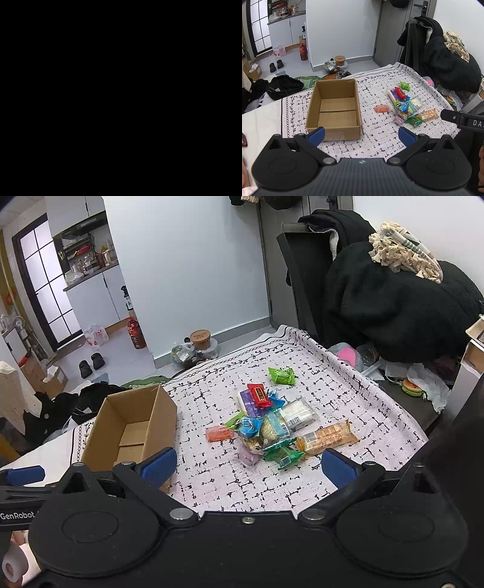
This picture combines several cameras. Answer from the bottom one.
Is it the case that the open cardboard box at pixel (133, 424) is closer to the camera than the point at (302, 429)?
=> no
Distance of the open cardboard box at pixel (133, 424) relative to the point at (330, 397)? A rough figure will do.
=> 45 centimetres
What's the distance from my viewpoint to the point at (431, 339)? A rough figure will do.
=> 35 centimetres
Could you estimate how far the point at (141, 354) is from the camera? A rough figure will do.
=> 165 centimetres
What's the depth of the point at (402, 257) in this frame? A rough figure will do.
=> 35 centimetres
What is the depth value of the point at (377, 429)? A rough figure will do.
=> 37 centimetres
